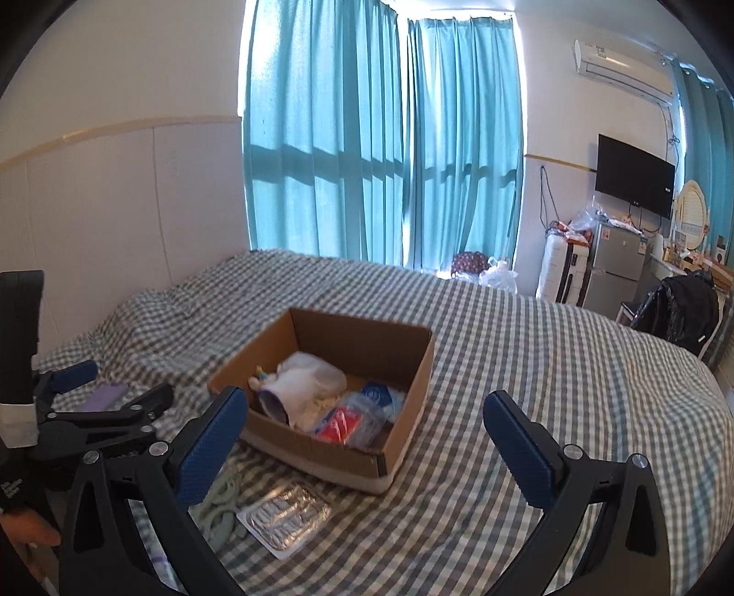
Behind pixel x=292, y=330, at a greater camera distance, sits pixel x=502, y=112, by 1.16 m.
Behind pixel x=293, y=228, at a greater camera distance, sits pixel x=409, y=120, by 0.65 m.
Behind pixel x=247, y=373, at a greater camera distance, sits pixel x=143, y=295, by 0.21 m.
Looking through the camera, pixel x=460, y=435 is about 0.31 m away.
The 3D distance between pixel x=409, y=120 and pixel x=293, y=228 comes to 1.46 m.
